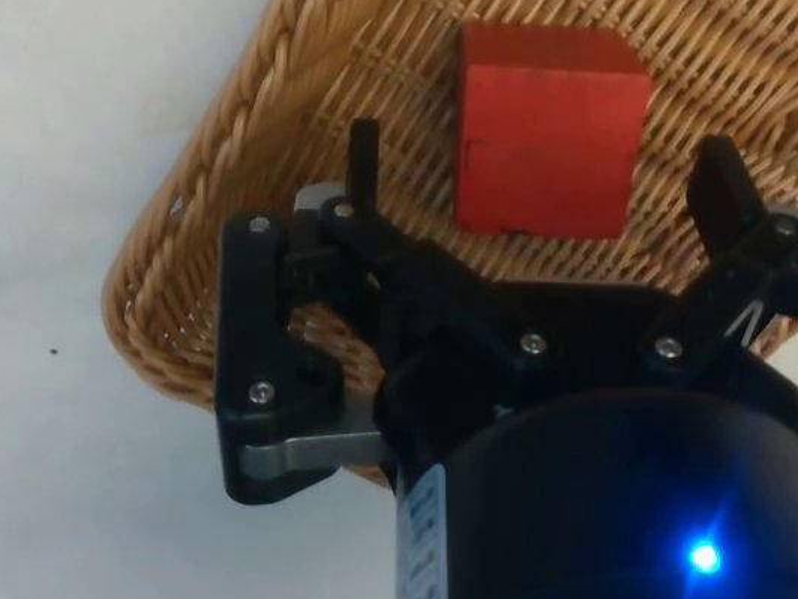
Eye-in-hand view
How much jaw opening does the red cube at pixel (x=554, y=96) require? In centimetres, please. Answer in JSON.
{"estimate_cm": 4.8}

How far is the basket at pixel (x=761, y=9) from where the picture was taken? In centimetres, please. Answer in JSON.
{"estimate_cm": 28.3}

